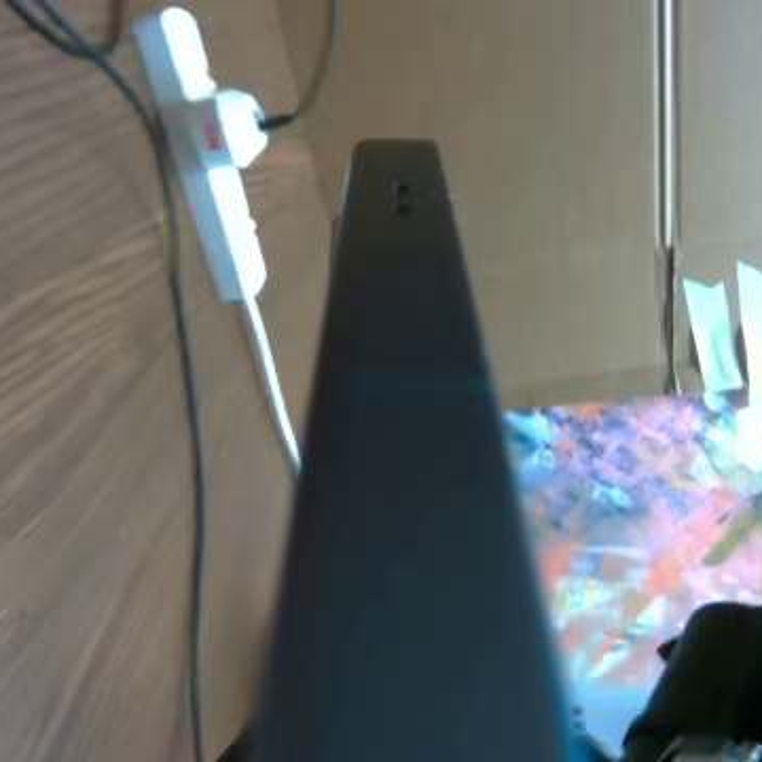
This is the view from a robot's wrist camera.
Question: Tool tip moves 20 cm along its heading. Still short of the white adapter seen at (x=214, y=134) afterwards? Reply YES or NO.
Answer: YES

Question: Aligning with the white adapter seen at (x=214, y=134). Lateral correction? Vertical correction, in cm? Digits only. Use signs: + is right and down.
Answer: [-12.8, -1.8]

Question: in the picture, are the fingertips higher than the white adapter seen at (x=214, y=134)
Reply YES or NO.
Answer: NO

